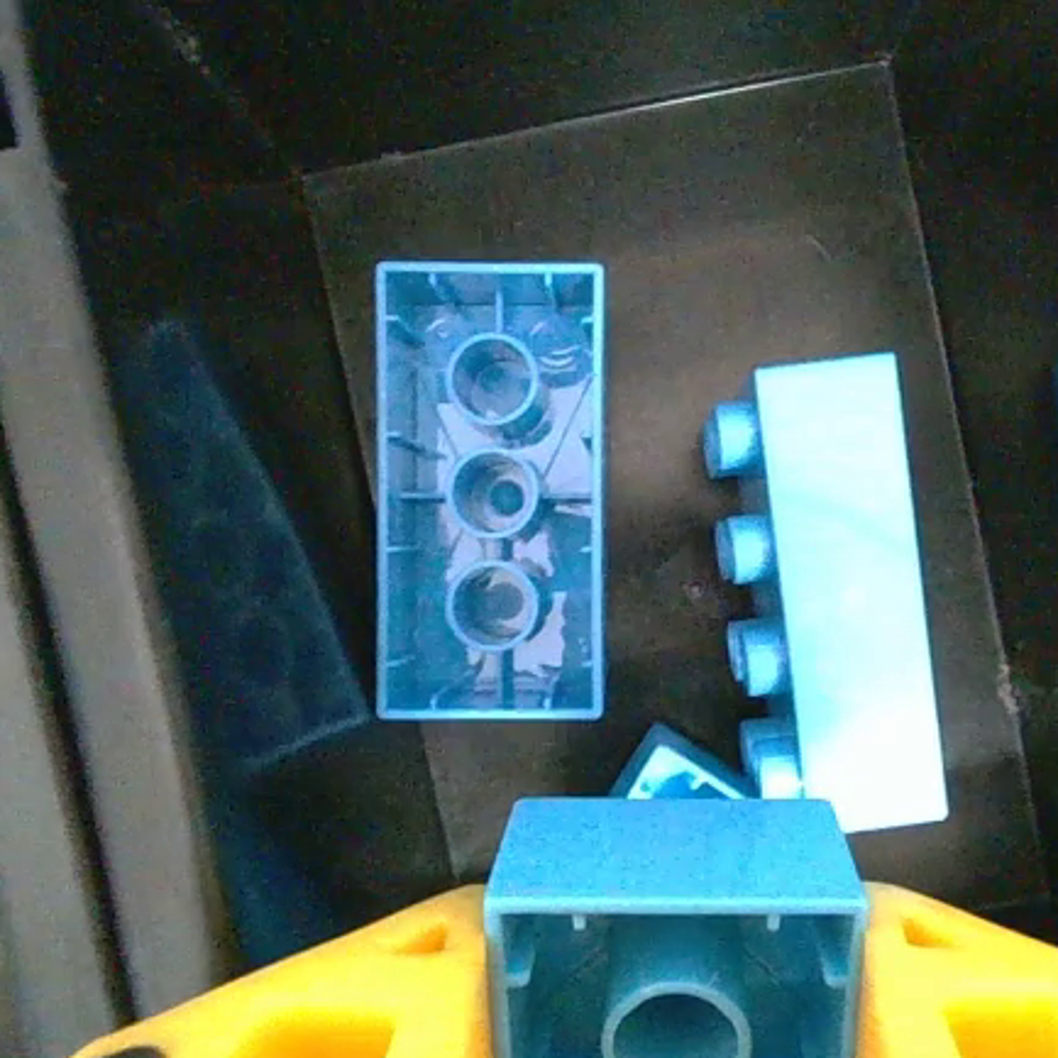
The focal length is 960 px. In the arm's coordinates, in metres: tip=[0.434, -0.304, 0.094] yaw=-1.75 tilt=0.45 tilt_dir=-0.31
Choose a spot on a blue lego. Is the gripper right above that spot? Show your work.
Blue lego: at (675, 893)
Where the gripper would land: (677, 942)
Offset right in the image ≈ -0.001 m
Offset up in the image ≈ 0.010 m
Image right, in the arm's axes = (cos(yaw), sin(yaw)) = (cos(-1.75), sin(-1.75)) = (-0.178, -0.984)
Image up, in the arm's axes = (-sin(yaw), cos(yaw)) = (0.984, -0.178)
Move = offset right · image right + offset up · image up = -0.001 · (-0.178, -0.984) + 0.010 · (0.984, -0.178) = (0.010, -0.001) m
New position = tip + move = (0.434, -0.304) + (0.010, -0.001) = (0.444, -0.305) m
Length of the move = √(0.010² + (-0.001)²) = 0.010 m
Lined up (within 0.02 m)? 0.010 < 0.02, so yes
